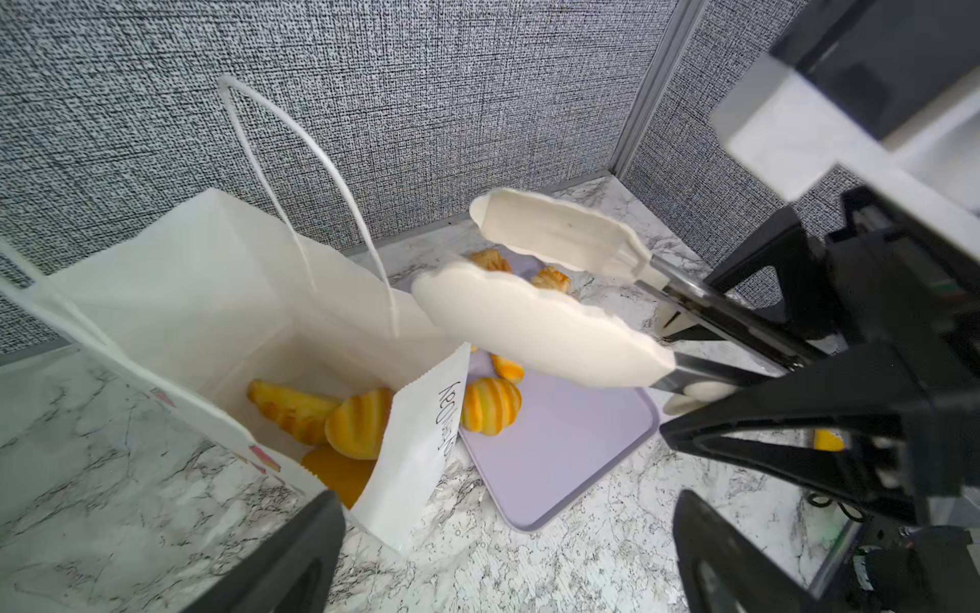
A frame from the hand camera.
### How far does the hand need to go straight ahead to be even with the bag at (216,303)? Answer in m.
The bag: 0.195 m.

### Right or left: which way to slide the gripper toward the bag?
Left, I think.

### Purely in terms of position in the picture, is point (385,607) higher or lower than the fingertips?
In the picture, point (385,607) appears lower than the fingertips.

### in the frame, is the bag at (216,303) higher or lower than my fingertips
In the frame, the bag at (216,303) appears higher than the fingertips.

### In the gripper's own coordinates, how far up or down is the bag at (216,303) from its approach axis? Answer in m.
Move 0.030 m down.

